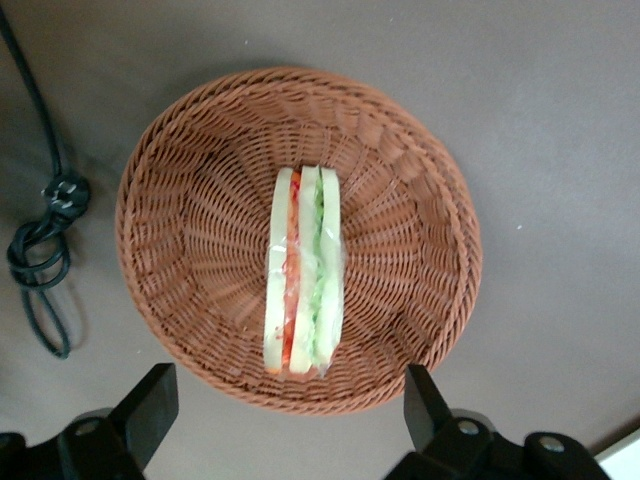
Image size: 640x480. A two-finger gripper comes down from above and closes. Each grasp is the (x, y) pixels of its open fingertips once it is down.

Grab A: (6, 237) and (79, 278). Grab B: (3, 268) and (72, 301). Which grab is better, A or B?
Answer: A

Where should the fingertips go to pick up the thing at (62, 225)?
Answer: [[19, 216], [70, 287]]

